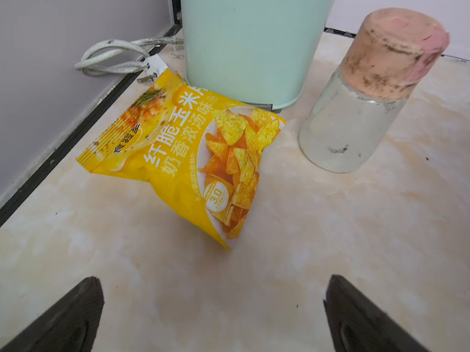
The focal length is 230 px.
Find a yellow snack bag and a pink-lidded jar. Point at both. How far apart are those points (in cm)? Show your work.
Yellow snack bag: pixel (187, 141), depth ≈ 17.8 cm
Pink-lidded jar: pixel (401, 41), depth ≈ 13.2 cm
Difference in the image plane ≈ 13.5 cm
Depth difference = 17.8 - 13.2 = 4.6 cm
Distance = √(difference in the image plane² + depth difference²) = √(13.5² + 4.6²) = 14.3 cm
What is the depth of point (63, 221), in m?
0.186
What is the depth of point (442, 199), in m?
0.202
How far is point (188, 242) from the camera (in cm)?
17.9
